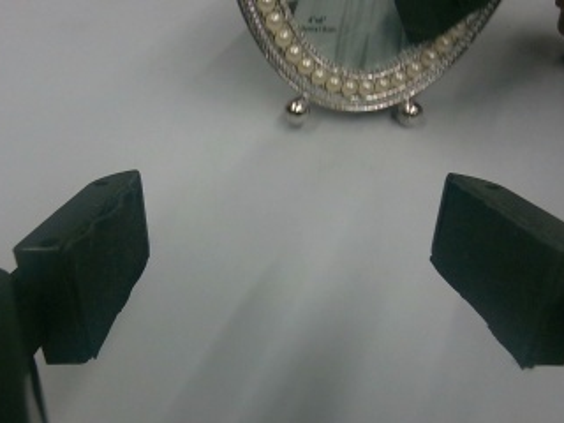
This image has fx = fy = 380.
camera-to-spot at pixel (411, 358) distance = 5.1 in
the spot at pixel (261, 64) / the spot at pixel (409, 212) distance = 4.8 in
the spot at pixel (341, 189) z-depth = 6.7 in
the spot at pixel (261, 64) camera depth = 8.8 in
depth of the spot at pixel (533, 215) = 3.1 in
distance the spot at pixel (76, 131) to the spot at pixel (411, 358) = 7.0 in
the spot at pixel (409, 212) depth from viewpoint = 6.5 in
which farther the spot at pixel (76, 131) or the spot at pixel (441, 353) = the spot at pixel (76, 131)
